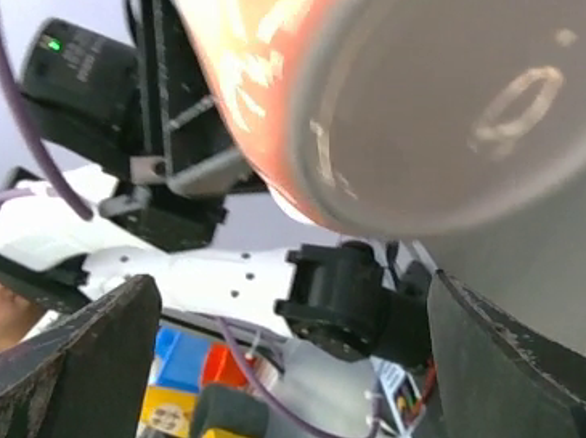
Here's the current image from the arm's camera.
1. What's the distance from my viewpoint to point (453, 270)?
around 23.7 inches
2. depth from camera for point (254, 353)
around 36.2 inches
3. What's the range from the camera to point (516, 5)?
around 3.4 inches
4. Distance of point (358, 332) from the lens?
around 20.2 inches
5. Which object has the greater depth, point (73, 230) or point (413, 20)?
point (73, 230)
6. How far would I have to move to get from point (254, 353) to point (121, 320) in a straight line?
around 32.3 inches
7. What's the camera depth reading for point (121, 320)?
around 4.6 inches
